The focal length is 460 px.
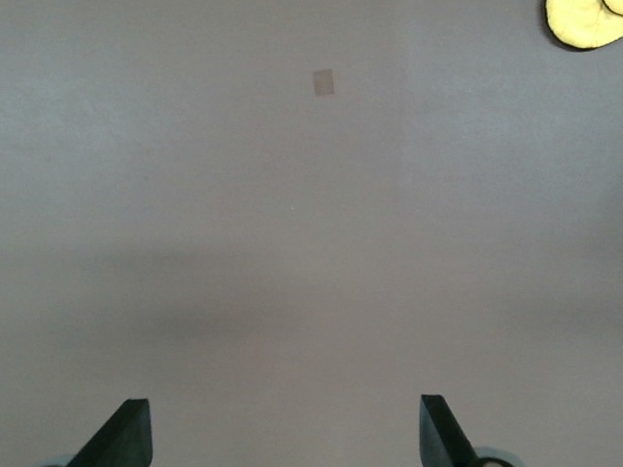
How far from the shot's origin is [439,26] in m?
0.53

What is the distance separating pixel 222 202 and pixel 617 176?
48.5cm

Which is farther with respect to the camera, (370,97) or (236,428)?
(236,428)

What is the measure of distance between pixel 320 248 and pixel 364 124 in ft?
0.53

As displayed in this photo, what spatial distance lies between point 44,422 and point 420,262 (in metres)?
0.56

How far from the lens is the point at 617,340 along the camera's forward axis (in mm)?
574

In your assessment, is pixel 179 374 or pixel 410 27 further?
pixel 179 374

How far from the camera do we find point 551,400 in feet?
1.94

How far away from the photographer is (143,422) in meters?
0.15

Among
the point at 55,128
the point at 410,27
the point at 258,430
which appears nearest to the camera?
the point at 410,27

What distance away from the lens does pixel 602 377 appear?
1.909 ft

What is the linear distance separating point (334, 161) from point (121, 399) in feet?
1.42

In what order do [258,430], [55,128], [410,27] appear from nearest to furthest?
[410,27] < [55,128] < [258,430]

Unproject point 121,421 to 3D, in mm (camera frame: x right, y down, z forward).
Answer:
(-56, 55, 133)

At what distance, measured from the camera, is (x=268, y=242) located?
0.58 metres

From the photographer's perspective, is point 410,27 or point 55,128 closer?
point 410,27

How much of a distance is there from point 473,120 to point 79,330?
576mm

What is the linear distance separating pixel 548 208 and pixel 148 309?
1.721 ft

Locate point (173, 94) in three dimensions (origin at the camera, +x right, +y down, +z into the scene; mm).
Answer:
(-169, -171, 559)

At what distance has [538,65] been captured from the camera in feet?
1.74

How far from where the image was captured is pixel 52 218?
590mm

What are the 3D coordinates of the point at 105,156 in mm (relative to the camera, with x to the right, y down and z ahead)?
(-260, -97, 575)

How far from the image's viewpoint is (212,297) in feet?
1.95
